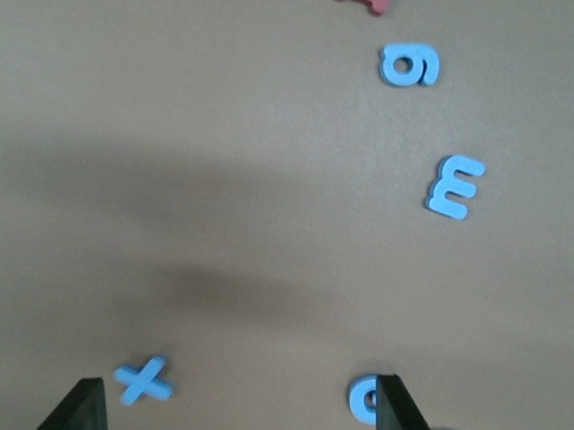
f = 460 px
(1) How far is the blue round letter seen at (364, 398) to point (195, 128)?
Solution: 207 millimetres
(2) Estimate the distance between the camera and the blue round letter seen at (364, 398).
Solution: 303 millimetres
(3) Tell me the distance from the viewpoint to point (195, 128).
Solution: 284 millimetres
